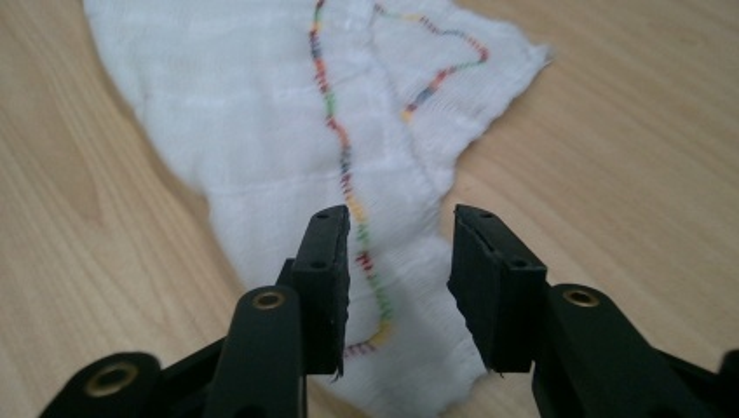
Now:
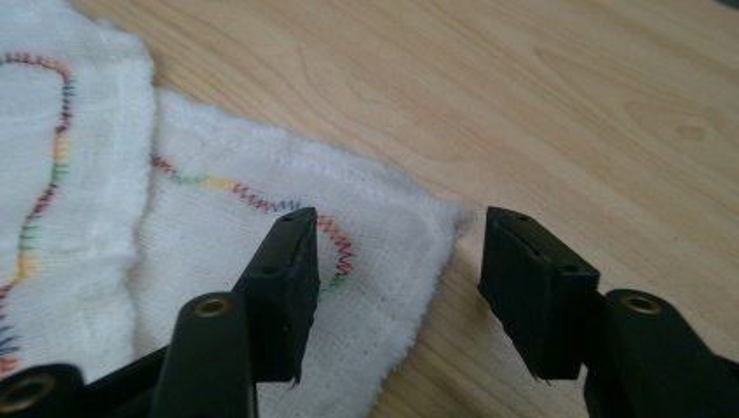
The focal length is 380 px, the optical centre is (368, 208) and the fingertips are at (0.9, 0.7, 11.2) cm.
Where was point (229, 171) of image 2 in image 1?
[416, 12]
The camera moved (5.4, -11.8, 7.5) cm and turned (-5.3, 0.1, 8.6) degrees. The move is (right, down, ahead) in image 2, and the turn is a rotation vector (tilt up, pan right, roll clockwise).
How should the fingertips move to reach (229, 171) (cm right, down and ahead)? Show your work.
Same point in image 1: (416, 12)
Lens distortion: small
Without the rotation = (416, 12) rotated by (5.3, -0.1, -8.6) degrees = (384, -40)
Disparity in y = -40 - 171 = -211 px
Pixels from centre = -40 - 208 = -248 px
Depth = (focal length * move down - pixels from centre * move ahead) / disparity = (380 * (-11.8) - (-248) * 7.5) / (-211) = (-4484 - (-1860)) / (-211) = -2624 / (-211) = 12.4 cm
Right of the camera = (x - centre x) * depth / focal length = (229 - 368) * 12.4 / 380 = -4.5 cm
Down from the camera = (y - centre y) * depth / focal length = (171 - 208) * 12.4 / 380 = -1.2 cm
Offset = (right, down, depth) - fingertips = (-4.5, -1.2, 12.4) - (0.9, 0.7, 11.2) = (-5.4, -1.9, 1.2) cm
Would closing now pinch that exact spot? no
